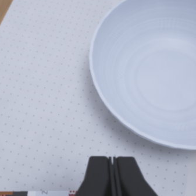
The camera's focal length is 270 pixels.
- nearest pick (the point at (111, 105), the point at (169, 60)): point at (111, 105)
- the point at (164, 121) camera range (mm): 309
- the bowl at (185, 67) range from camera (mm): 339
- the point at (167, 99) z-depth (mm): 323
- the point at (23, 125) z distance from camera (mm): 315
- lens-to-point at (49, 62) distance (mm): 349
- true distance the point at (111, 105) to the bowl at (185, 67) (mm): 119
